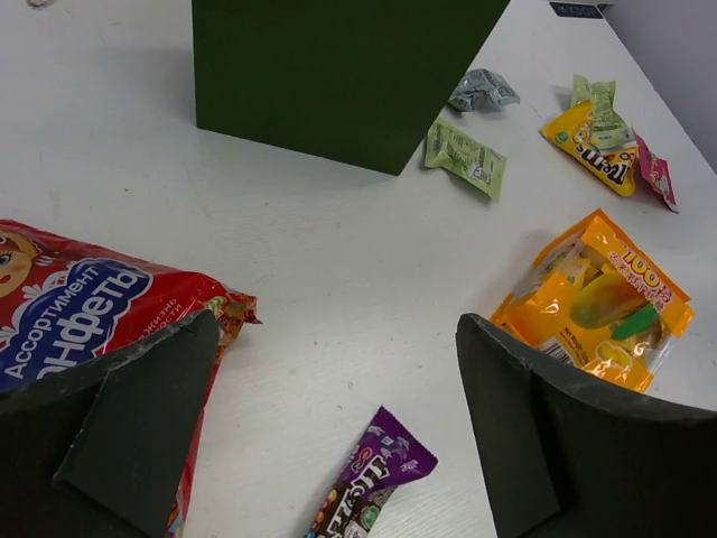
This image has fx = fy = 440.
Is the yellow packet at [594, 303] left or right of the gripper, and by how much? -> 219 millimetres right
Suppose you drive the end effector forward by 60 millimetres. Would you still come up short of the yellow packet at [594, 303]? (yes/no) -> Yes
